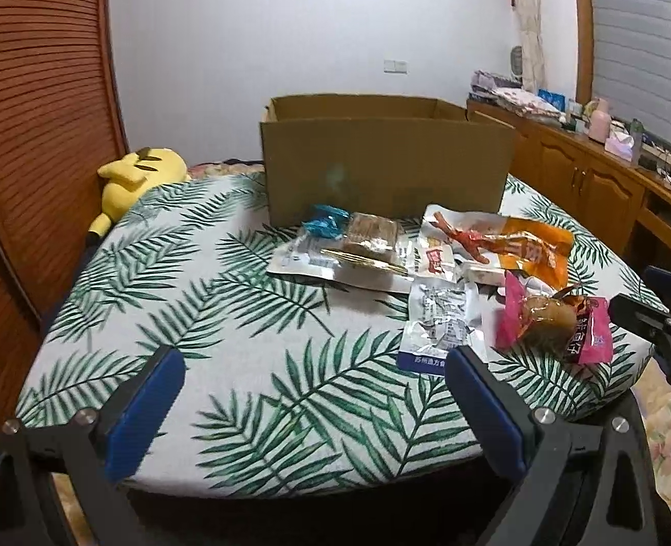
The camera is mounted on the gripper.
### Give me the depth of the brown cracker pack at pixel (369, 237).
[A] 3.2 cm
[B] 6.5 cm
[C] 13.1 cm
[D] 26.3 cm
D

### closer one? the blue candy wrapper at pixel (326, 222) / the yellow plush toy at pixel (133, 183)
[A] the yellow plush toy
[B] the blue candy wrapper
B

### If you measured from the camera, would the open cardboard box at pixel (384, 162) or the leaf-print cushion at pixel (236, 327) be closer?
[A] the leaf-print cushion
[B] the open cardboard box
A

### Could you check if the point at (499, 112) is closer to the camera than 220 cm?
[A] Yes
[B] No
A

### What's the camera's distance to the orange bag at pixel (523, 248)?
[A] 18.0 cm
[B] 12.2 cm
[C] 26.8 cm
C

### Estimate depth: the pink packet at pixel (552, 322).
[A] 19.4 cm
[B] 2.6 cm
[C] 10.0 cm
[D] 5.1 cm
A

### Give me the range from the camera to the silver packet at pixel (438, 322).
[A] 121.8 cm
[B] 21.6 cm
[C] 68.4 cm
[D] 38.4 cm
B

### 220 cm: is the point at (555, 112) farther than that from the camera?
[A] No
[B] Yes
A

